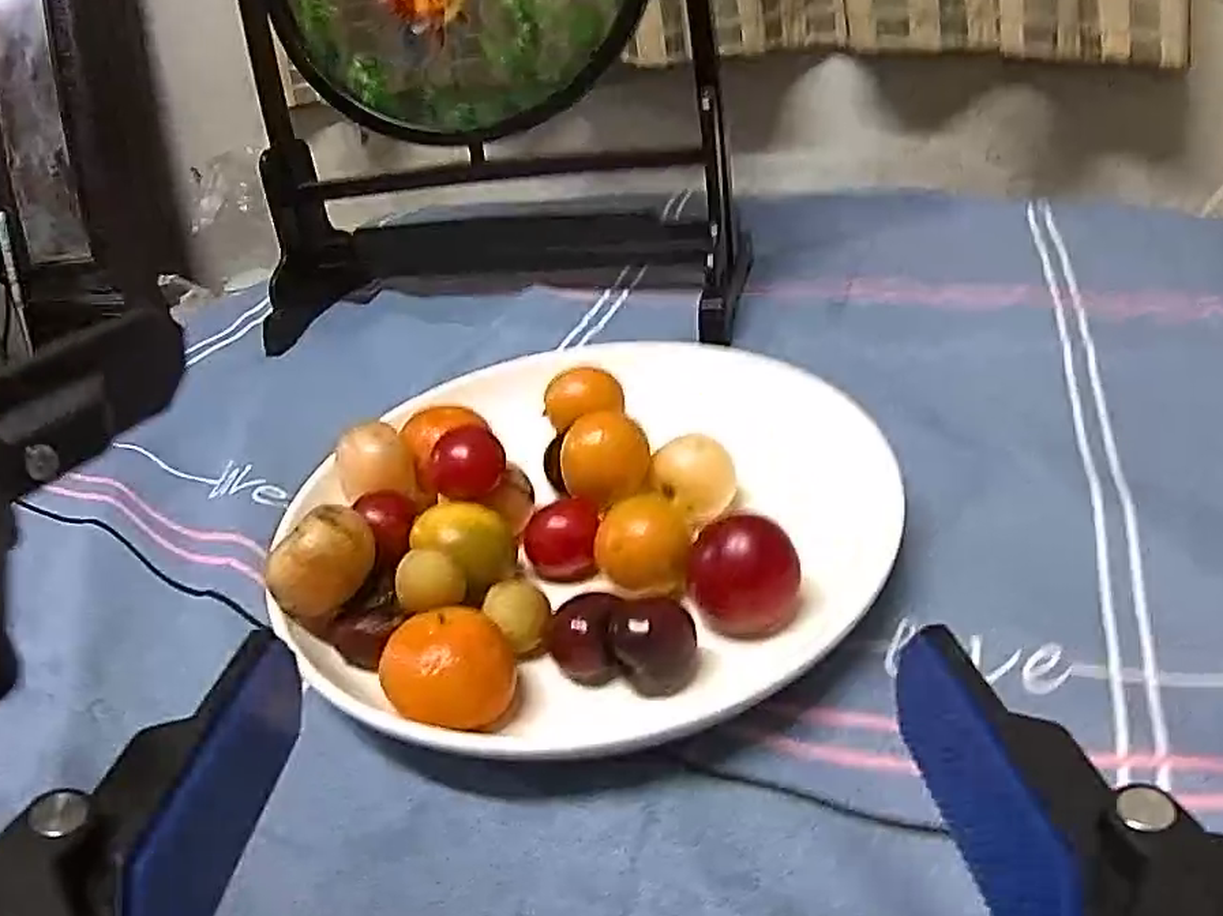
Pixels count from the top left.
Q: Working rightmost-first in the camera view, which should be grasped before the other, the mandarin at [447, 665] or the large red plum at [742, 574]?
A: the large red plum
Q: A speaker who always confuses left and right asks for 'the right one' of the large red plum at [742, 574] and the mandarin at [447, 665] in this picture. Which do they actually want, the mandarin at [447, 665] or the large red plum at [742, 574]?
A: the mandarin
